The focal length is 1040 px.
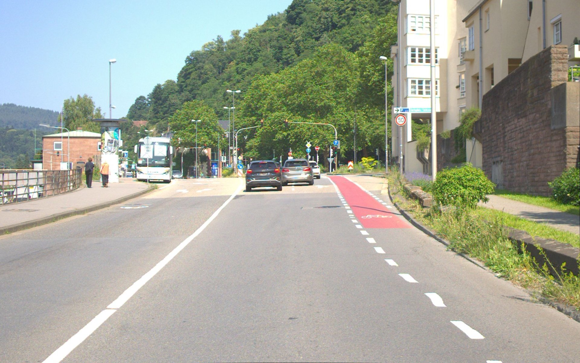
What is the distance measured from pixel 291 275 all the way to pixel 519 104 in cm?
2339

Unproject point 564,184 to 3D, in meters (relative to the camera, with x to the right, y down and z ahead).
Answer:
(6.93, 0.16, 25.98)

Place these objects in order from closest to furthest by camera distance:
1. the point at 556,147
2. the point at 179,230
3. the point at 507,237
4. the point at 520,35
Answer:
1. the point at 507,237
2. the point at 179,230
3. the point at 556,147
4. the point at 520,35

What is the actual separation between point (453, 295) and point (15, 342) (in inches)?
216

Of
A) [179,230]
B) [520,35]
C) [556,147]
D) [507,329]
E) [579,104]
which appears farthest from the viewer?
[520,35]

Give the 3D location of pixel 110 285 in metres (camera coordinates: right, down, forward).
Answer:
(-2.21, 1.32, 12.85)

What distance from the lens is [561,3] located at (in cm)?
4158

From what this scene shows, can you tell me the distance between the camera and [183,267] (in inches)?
594

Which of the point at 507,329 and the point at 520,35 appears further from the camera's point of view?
the point at 520,35

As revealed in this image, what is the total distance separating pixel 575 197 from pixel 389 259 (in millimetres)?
9972

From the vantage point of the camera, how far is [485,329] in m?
9.78

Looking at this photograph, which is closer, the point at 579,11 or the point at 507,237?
the point at 507,237

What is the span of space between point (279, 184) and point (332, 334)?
133 feet

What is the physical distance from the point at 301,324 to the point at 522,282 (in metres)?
4.52

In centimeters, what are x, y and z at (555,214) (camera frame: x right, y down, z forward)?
(583, 80, 2251)

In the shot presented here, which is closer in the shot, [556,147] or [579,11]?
[556,147]

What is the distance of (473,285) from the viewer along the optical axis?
43.1 feet

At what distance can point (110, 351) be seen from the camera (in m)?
8.29

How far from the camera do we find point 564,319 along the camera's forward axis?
410 inches

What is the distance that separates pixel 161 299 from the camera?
454 inches

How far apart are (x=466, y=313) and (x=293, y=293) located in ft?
7.60

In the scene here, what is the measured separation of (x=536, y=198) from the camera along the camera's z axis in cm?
2887

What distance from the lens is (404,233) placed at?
21544mm
